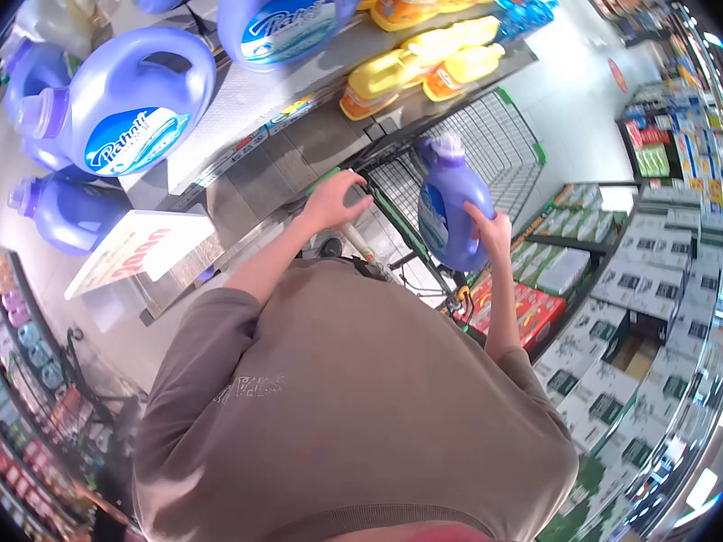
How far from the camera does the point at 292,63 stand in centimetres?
35.1

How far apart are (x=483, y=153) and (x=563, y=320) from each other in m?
0.798

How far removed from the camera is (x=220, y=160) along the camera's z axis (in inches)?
19.06

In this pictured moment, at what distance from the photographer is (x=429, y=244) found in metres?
0.660

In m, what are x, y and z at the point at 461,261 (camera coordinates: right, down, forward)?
(0.217, -0.019, 0.581)

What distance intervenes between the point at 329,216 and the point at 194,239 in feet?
1.114

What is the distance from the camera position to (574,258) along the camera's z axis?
110.8 cm

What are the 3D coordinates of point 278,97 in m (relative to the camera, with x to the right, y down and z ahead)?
(-0.136, -0.286, 0.380)

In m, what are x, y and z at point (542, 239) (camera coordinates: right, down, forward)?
(1.092, -0.188, 1.417)

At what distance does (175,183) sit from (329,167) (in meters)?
0.347

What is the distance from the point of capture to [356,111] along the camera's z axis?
54.8 cm

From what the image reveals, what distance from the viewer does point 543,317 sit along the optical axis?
3.301 ft

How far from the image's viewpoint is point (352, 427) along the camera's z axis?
200 millimetres

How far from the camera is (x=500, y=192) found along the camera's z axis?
3.216ft

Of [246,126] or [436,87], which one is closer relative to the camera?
[246,126]

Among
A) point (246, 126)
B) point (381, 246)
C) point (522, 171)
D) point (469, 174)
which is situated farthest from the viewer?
point (381, 246)

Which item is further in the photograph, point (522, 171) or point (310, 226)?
point (522, 171)

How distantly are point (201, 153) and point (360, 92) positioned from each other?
303 mm

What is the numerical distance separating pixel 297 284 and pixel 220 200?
1.018ft

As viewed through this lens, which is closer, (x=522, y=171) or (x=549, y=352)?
(x=549, y=352)

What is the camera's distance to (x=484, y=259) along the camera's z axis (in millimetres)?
539

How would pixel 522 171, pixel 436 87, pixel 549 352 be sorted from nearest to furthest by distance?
1. pixel 436 87
2. pixel 549 352
3. pixel 522 171

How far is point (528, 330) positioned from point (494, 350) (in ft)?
2.535
